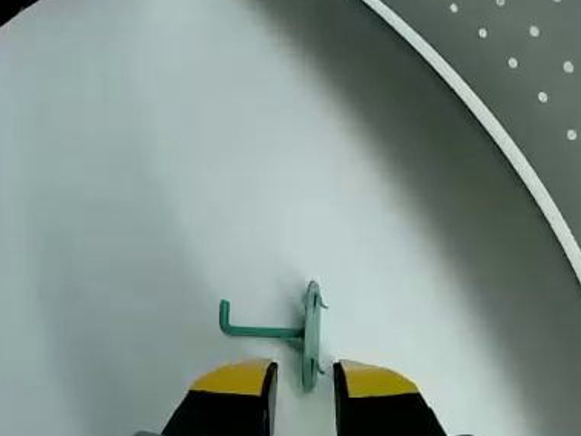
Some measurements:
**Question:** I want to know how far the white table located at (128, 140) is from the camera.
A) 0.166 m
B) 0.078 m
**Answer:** A) 0.166 m

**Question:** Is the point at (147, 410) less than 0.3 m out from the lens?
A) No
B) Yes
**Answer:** B) Yes

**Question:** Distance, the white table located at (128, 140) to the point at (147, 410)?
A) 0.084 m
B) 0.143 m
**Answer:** B) 0.143 m

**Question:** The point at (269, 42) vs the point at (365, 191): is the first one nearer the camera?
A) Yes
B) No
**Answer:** B) No

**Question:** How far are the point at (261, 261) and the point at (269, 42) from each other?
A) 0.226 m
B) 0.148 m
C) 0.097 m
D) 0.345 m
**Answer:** B) 0.148 m

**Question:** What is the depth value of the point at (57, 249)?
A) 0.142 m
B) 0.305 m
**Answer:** A) 0.142 m

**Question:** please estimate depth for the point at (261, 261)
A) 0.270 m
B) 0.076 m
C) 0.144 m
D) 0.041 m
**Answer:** C) 0.144 m

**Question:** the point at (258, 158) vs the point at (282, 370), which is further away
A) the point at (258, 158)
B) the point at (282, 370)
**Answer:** A) the point at (258, 158)

